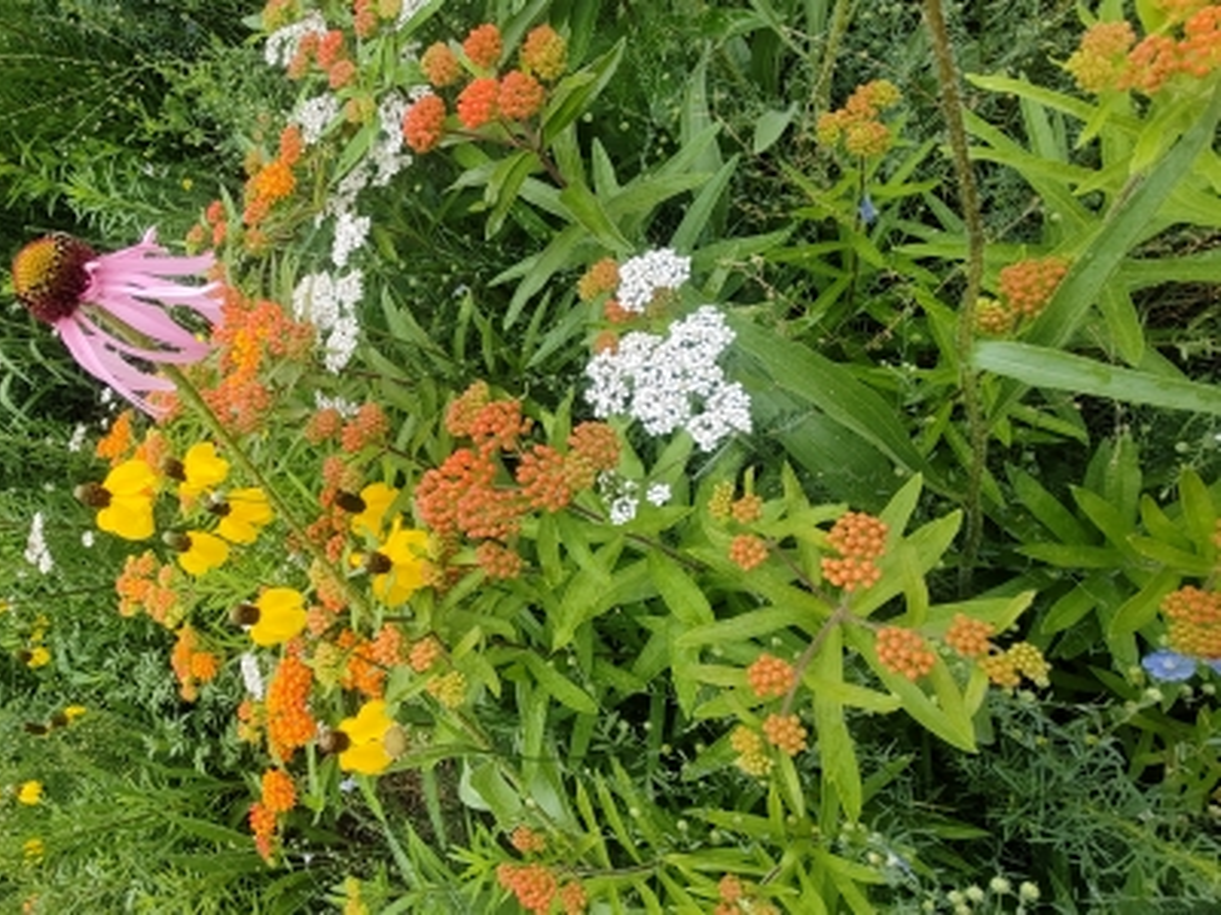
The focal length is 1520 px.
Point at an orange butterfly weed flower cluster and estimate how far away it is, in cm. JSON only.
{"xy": [486, 83], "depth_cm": 60.8}
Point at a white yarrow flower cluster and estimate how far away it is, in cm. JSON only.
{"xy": [673, 382], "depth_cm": 56.3}
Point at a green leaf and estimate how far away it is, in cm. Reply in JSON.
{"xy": [834, 394], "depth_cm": 58.3}
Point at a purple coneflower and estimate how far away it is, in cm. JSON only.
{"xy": [117, 306], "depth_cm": 58.7}
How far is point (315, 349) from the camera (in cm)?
68.8
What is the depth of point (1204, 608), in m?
0.51
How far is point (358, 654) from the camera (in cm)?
67.5
